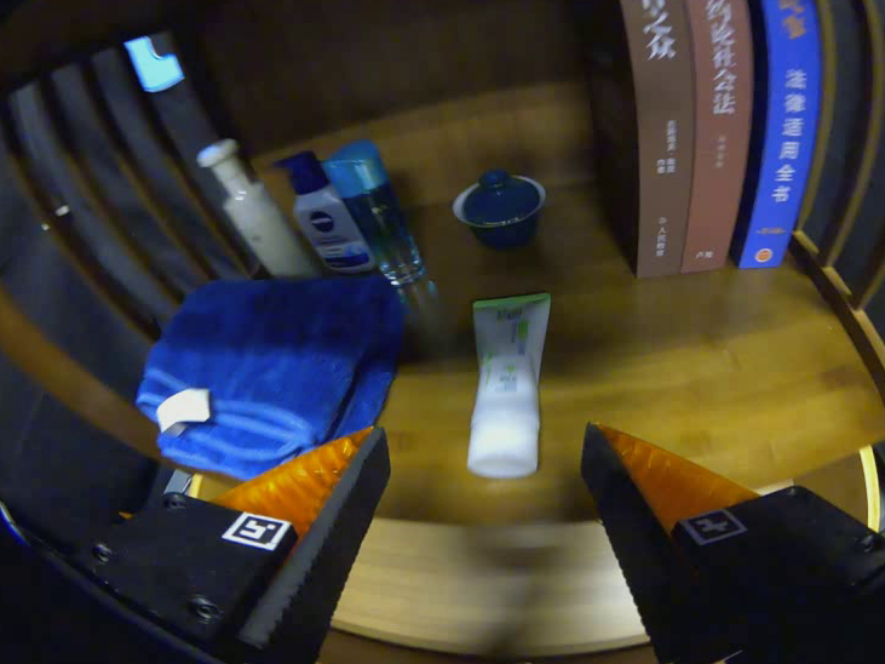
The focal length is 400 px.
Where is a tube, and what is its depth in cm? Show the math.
Pixel: (509, 385)
Opposite edges: (477, 384), (538, 387)
Apparent size = sqrt((538 - 477)^2 + (387 - 384)^2) = 61 px
Actual size: about 3.3 cm
Distance from the camera = focal length * actual size / apparent size = 400 * 3.3 / 61 = 21.6 cm
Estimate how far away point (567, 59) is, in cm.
29.7
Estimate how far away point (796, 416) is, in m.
0.164
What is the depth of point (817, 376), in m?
0.177
